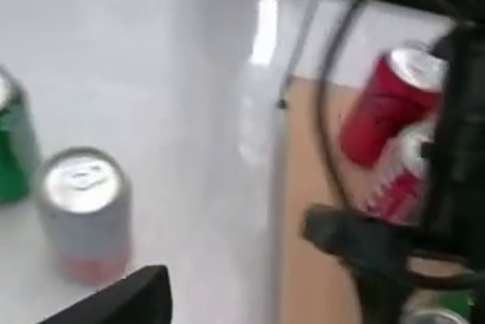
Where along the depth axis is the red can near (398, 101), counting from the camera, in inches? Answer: About 17.8 inches
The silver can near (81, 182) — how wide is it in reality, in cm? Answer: About 5.9 centimeters
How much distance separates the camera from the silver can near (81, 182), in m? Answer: About 0.374 meters
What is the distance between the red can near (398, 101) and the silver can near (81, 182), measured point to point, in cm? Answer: About 25.4 centimeters
